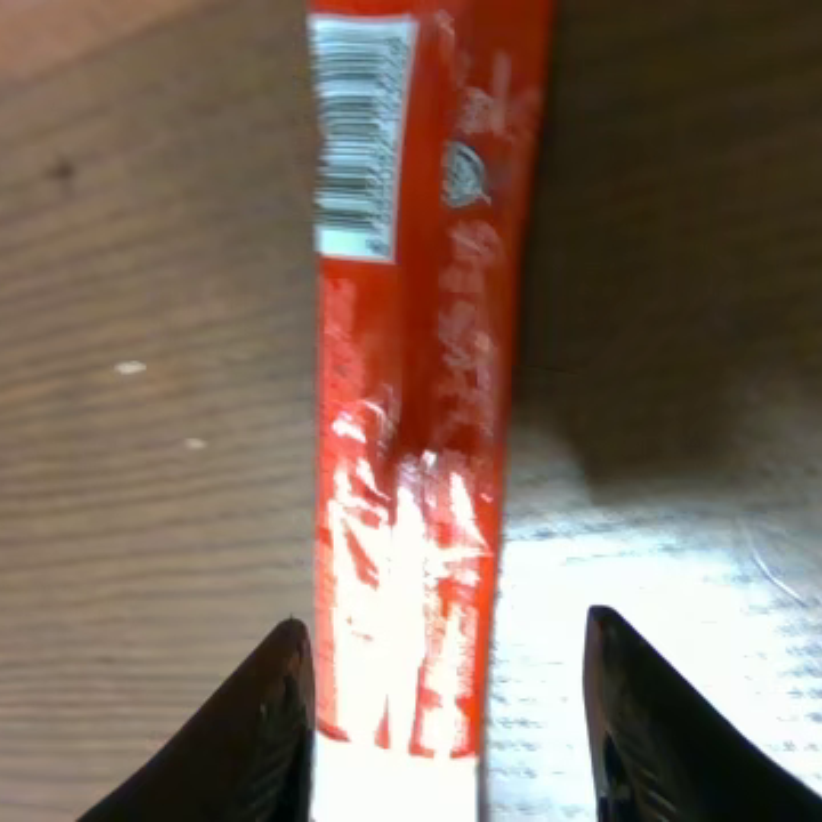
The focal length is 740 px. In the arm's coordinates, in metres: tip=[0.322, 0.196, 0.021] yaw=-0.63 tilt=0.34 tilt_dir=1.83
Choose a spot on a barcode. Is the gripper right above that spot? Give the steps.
Barcode: at (359, 44)
Spot straight below the gripper: (463, 611)
Error right in the picture ~ -0.014 m
Error up in the picture ~ 0.079 m
Picture right, in the arm's axes = (cos(yaw), sin(yaw)) = (cos(-0.63), sin(-0.63)) = (0.808, -0.589)
Picture up, in the arm's axes = (-sin(yaw), cos(yaw)) = (0.589, 0.808)
Move = error right * picture right + error up * picture up = -0.014 * (0.808, -0.589) + 0.079 * (0.589, 0.808) = (0.035, 0.072) m
Goal = tip + move = (0.322, 0.196) + (0.035, 0.072) = (0.357, 0.268) m
Distance to move = sqrt(0.035**2 + 0.072**2) = 0.080 m
Lined up (within 0.02 m)? 0.080 >= 0.02, so no
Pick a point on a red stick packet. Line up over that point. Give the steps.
Red stick packet: at (425, 65)
Spot straight below the gripper: (463, 611)
Error right in the picture ~ -0.005 m
Error up in the picture ~ 0.077 m
Picture right, in the arm's axes = (cos(yaw), sin(yaw)) = (cos(-0.63), sin(-0.63)) = (0.808, -0.589)
Picture up, in the arm's axes = (-sin(yaw), cos(yaw)) = (0.589, 0.808)
Move = error right * picture right + error up * picture up = -0.005 * (0.808, -0.589) + 0.077 * (0.589, 0.808) = (0.041, 0.065) m
Goal = tip + move = (0.322, 0.196) + (0.041, 0.065) = (0.363, 0.261) m
Distance to move = sqrt(0.041**2 + 0.065**2) = 0.077 m
Already lined up (within 0.02 m)? 0.077 >= 0.02, so no
